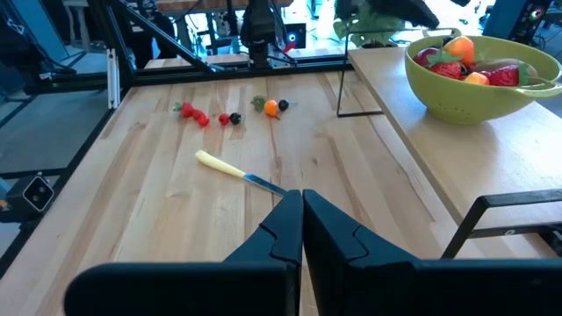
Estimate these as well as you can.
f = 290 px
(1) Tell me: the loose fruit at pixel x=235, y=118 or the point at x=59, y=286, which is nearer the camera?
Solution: The point at x=59, y=286
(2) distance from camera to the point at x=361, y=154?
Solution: 526 mm
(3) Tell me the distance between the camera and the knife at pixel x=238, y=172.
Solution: 492 mm
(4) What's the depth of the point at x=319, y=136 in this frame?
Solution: 573 mm
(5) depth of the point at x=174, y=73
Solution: 787 mm
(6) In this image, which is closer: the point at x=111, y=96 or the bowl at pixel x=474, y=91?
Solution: The bowl at pixel x=474, y=91
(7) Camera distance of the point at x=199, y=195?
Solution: 464 mm
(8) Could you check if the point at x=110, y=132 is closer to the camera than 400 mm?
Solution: No
